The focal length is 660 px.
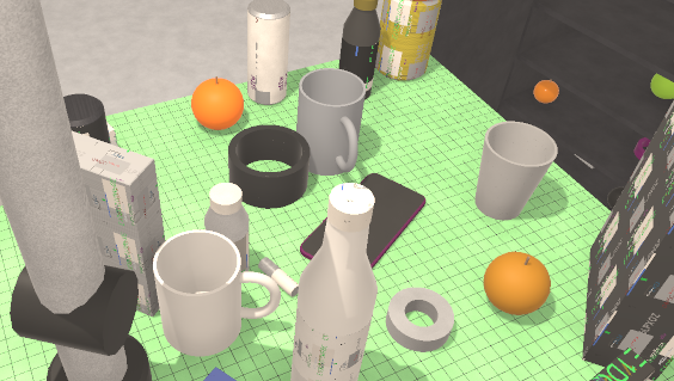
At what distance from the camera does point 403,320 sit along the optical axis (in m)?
0.626

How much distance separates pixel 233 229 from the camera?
1.987 ft

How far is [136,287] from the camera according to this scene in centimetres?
49.7

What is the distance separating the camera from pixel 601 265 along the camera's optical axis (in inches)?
26.56

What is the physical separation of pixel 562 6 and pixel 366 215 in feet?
4.897

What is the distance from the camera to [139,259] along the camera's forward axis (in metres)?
0.564

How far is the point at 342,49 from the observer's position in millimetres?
872

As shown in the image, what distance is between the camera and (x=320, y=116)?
0.735m

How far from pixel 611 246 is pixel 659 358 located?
113 mm

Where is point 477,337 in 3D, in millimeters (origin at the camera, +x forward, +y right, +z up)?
(644, 136, -143)

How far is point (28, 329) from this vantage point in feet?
1.477

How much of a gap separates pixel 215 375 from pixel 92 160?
0.202 metres

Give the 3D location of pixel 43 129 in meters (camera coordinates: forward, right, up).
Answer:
(0.344, -0.158, 0.033)

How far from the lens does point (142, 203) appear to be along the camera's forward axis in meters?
0.530

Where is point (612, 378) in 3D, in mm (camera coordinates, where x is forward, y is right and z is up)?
(530, 216, -148)
